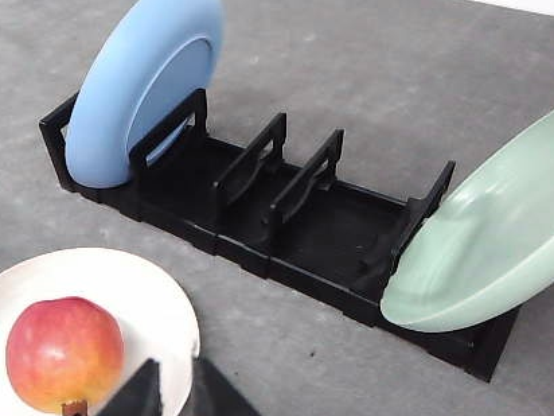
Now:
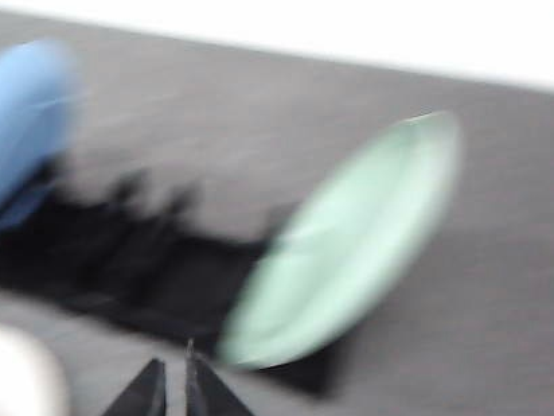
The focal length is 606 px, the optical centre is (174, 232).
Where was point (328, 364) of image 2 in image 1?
[482, 340]
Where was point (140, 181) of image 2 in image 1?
[285, 125]
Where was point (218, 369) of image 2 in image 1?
[358, 327]
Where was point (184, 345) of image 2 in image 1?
[325, 298]
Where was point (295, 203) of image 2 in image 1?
[454, 164]
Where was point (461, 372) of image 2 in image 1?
out of view
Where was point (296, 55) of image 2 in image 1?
[466, 1]
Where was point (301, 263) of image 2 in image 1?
[463, 228]
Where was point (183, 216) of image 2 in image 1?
[328, 166]
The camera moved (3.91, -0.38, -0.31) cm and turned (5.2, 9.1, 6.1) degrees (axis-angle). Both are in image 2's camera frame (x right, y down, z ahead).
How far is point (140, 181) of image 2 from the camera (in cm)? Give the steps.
In image 1: (285, 125)
Lens distortion: small
Without the rotation = (285, 125) rotated by (-5.2, -9.1, -6.1) degrees = (178, 176)
Shift in x = 178 − 140 = 38 px
Pixels from centre = 178 − 174 = 4 px
Depth = (focal length × move right − pixels from centre × move ahead) / shift = (606 × 3.91 − 4 × (-0.31)) / 38 = (2369.46 − (-1.24)) / 38 = 2370.7 / 38 = 62.4 cm
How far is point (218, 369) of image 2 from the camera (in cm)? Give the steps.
In image 1: (358, 327)
Lens distortion: small
Without the rotation = (358, 327) rotated by (-5.2, -9.1, -6.1) degrees = (271, 365)
Shift in x = 271 − 218 = 53 px
Pixels from centre = 271 − 174 = 97 px
Depth = (focal length × move right − pixels from centre × move ahead) / shift = (606 × 3.91 − 97 × (-0.31)) / 53 = (2369.46 − (-30.07)) / 53 = 2399.53 / 53 = 45.3 cm
